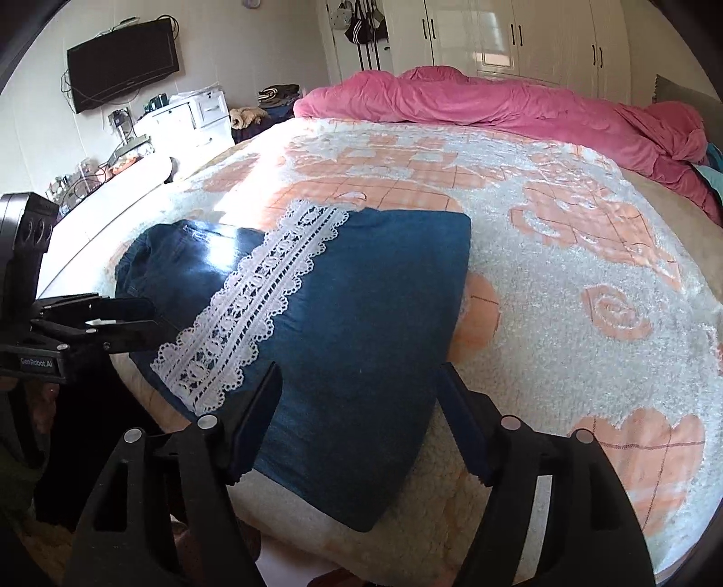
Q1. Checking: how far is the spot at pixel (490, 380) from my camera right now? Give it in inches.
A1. It's about 5.5 in away.

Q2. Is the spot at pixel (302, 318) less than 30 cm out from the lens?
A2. Yes.

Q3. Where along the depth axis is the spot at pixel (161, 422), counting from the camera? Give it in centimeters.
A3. 16.8 cm.

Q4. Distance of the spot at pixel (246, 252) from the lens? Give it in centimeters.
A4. Looks like 23.8 cm.

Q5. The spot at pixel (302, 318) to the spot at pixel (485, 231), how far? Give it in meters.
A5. roughly 0.191 m

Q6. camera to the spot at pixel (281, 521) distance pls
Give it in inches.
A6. Approximately 4.4 in.

